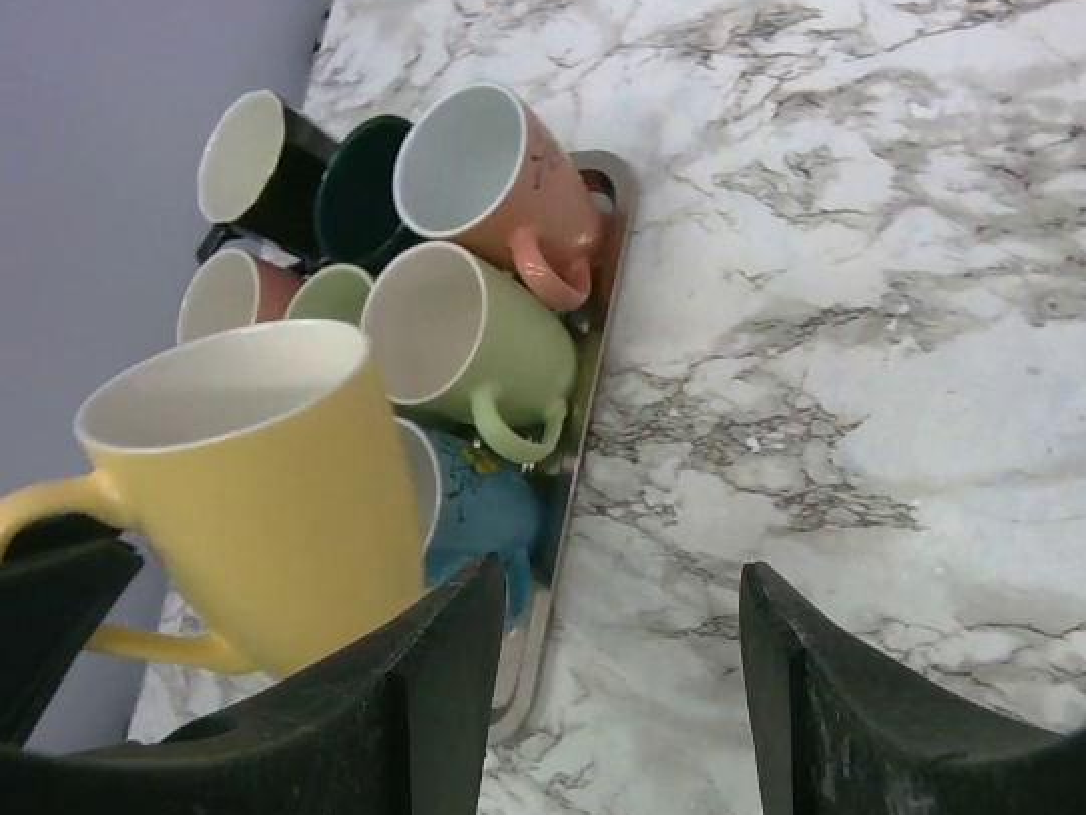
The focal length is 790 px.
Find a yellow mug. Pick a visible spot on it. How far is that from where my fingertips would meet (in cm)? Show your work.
Where the fingertips would meet: at (617, 580), depth ≈ 14.9 cm
Yellow mug: at (247, 446), depth ≈ 20.1 cm
Forward = object depth − fingertip depth = 20.1 − 14.9 = 5.2 cm
Right of the fingertips ≈ -9.7 cm
Down from the fingertips ≈ -2.7 cm
Total distance = √(forward² + right² + down²) = √(5.2² + (-9.7)² + (-2.7)²) = 11.3 cm
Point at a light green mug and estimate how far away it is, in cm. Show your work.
Location: (514, 382)
Edges: (366, 302), (570, 390)
Size in the image = √((570 − 366)² + (390 − 302)²) = 222 px
Real size ≈ 11.4 cm
Depth = focal length × real size / size in the image = 790 × 11.4 / 222 = 40.6 cm
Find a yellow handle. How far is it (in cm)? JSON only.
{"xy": [87, 492], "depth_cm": 20.5}
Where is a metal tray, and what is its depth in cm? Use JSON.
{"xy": [613, 181], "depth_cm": 45.5}
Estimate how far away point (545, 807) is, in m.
0.421
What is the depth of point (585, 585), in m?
0.431
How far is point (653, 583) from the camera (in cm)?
41.1
